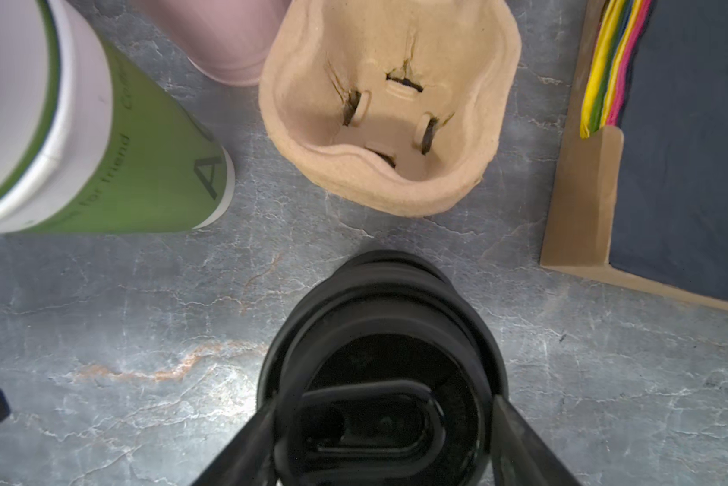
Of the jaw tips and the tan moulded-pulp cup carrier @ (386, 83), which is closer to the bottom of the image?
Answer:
the jaw tips
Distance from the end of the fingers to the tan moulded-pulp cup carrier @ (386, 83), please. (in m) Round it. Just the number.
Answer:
0.16
